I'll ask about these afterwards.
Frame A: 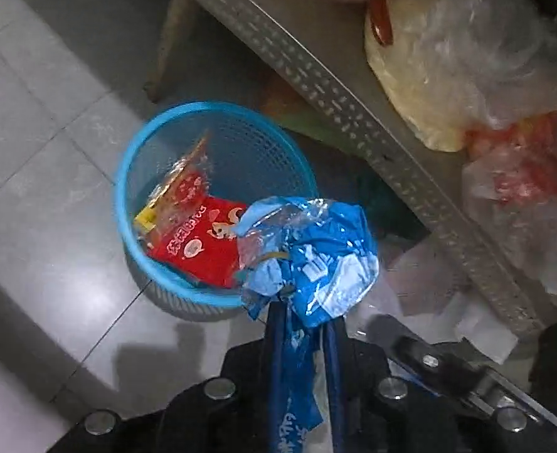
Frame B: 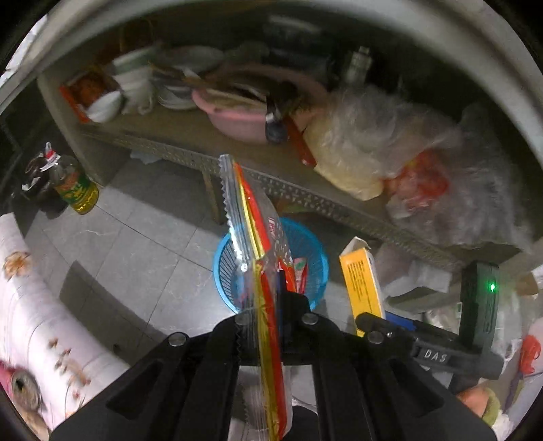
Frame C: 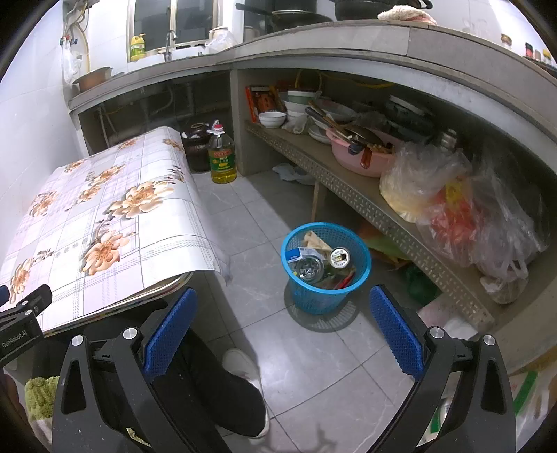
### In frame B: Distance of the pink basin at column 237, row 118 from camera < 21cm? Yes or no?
No.

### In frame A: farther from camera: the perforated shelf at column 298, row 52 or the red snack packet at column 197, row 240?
red snack packet

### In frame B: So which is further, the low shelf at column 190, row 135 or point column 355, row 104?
low shelf at column 190, row 135

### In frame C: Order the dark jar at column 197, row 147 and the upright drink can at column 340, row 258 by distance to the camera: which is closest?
upright drink can

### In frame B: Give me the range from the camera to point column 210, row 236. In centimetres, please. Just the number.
69.2

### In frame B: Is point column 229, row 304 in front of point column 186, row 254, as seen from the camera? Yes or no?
Yes.

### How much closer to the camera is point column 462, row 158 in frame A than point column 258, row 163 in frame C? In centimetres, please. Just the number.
85.7

